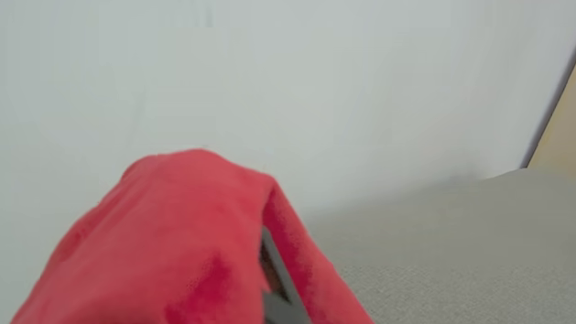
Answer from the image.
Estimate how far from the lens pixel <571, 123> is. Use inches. 55.9
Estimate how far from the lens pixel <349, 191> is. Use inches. 36.9
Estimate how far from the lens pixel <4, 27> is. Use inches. 15.0
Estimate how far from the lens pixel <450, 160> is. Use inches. 47.9
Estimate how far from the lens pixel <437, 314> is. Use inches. 20.3
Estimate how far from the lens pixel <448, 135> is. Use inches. 45.0
